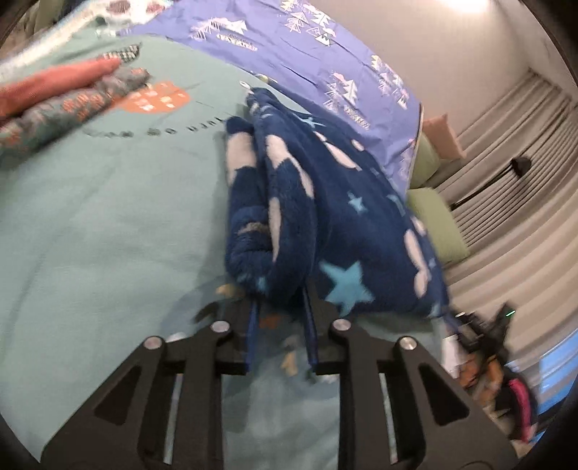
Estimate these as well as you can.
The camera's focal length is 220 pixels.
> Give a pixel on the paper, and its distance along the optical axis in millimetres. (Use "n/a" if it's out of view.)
n/a
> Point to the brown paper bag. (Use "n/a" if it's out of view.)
n/a
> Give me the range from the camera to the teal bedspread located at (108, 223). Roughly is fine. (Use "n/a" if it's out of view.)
115 millimetres
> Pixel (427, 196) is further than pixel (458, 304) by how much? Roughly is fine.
247 millimetres
